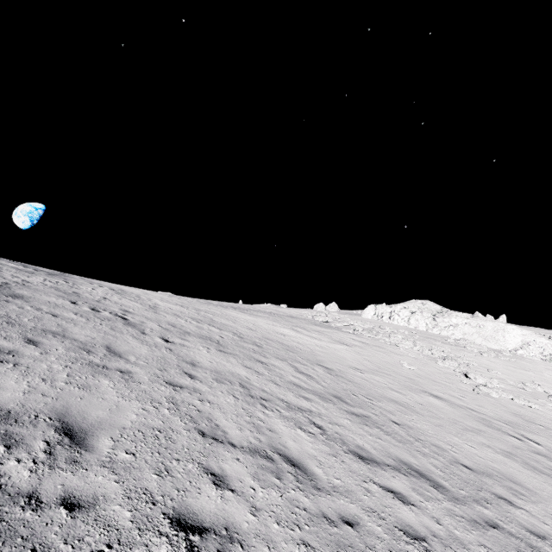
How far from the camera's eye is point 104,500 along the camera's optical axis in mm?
3398

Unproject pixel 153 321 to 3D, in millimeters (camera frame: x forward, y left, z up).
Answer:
(14023, 6245, -2301)

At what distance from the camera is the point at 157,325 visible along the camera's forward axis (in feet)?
43.9

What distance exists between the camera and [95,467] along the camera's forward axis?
12.6 feet

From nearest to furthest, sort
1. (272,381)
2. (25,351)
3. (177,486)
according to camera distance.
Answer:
(177,486)
(25,351)
(272,381)

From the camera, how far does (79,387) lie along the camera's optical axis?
564cm

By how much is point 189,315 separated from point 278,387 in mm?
11448

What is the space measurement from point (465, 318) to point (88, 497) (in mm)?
42707

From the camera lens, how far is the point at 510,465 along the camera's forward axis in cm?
995

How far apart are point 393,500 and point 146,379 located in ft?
20.7

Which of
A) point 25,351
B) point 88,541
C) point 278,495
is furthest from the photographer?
point 25,351

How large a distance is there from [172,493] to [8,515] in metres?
1.77

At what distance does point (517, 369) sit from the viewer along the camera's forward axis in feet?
84.8

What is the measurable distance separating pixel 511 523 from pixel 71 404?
10083 millimetres

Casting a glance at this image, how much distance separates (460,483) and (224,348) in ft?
31.1

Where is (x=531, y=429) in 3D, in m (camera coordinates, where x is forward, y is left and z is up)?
(14.55, -13.49, -8.12)

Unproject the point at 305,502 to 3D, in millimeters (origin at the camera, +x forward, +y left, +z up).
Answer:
(4750, -512, -3896)

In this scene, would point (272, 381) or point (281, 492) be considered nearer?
point (281, 492)

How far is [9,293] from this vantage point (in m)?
10.6

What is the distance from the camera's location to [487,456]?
10.1m

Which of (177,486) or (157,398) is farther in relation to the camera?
(157,398)

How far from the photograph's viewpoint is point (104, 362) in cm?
726

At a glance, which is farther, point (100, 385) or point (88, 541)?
point (100, 385)
